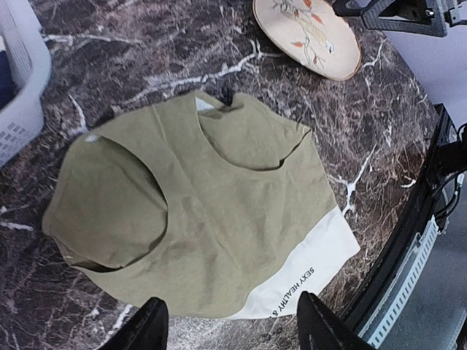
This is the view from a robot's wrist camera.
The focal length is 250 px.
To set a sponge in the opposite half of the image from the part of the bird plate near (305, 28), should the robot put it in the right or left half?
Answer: left
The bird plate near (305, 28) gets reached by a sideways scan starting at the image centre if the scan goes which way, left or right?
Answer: right
